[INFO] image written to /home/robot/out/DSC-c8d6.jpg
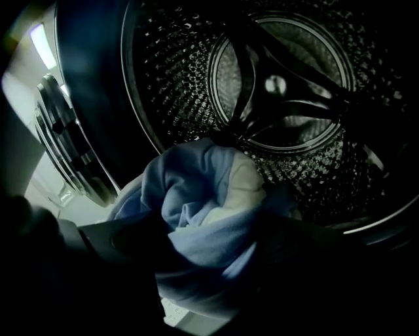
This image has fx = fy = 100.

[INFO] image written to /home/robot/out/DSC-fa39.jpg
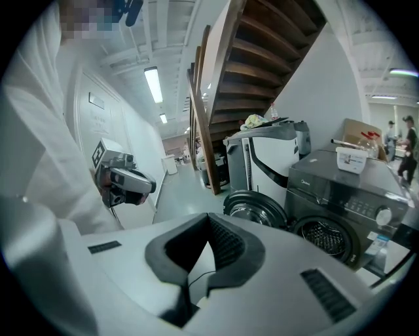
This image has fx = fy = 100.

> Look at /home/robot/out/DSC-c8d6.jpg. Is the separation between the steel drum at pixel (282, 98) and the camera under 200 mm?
No
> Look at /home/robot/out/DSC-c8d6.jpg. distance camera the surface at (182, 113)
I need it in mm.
288 mm.
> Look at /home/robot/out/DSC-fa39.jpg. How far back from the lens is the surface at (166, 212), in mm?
Around 1692 mm.
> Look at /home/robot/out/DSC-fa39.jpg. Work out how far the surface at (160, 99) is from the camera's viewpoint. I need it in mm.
I'd estimate 1984 mm.
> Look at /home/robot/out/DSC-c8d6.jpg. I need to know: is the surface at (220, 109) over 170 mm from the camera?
Yes
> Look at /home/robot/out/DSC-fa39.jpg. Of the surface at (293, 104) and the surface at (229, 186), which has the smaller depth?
I'd say the surface at (293, 104).
